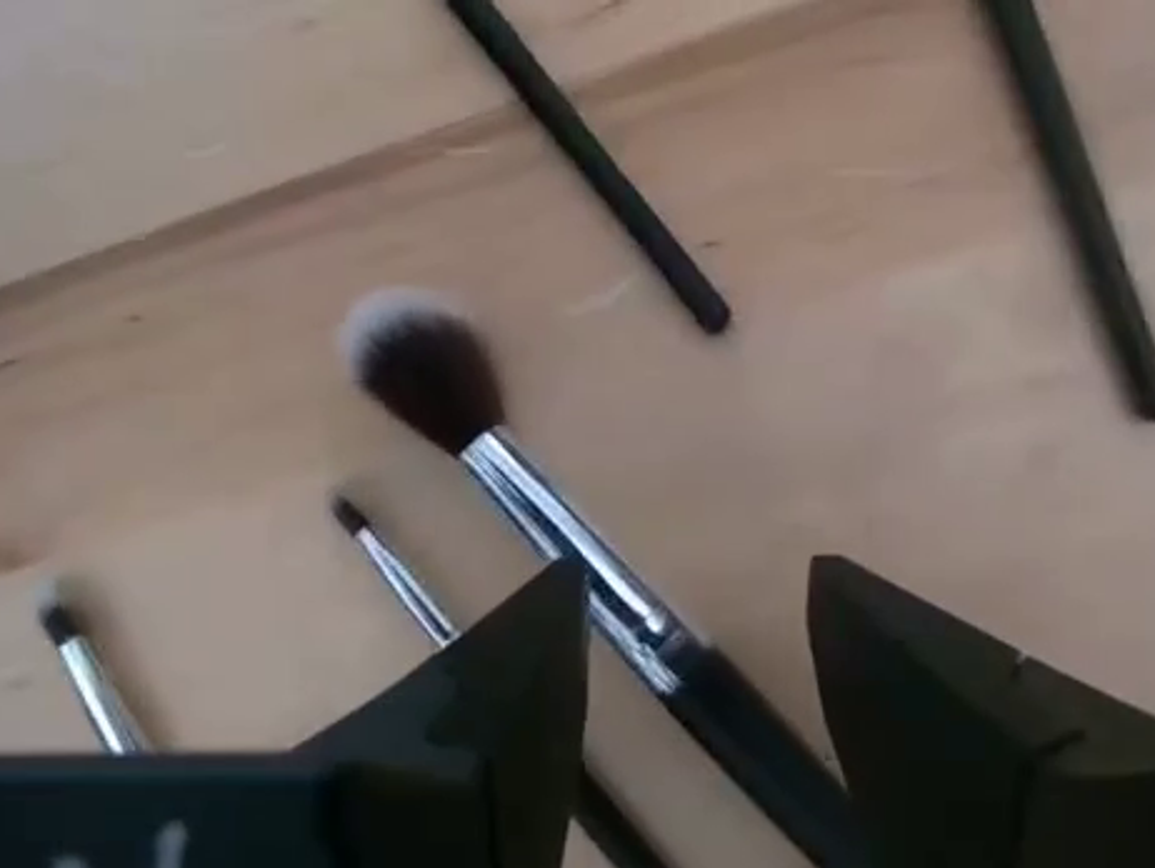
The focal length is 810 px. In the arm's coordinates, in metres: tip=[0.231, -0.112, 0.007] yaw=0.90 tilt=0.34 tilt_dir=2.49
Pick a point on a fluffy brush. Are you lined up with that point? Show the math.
Fluffy brush: at (551, 511)
Going straight down, the gripper lands at: (698, 582)
Error right in the picture ≈ -0.022 m
Error up in the picture ≈ 0.011 m
Picture right, in the arm's axes = (cos(yaw), sin(yaw)) = (cos(0.90), sin(0.90)) = (0.622, 0.783)
Picture up, in the arm's axes = (-sin(yaw), cos(yaw)) = (-0.783, 0.622)
Move = error right · picture right + error up · picture up = -0.022 · (0.622, 0.783) + 0.011 · (-0.783, 0.622) = (-0.022, -0.010) m
Goal = tip + move = (0.231, -0.112) + (-0.022, -0.010) = (0.209, -0.122) m
Length of the move = √((-0.022)² + (-0.010)²) = 0.024 m
Lined up (within 0.02 m)? 0.024 ≥ 0.02, so no
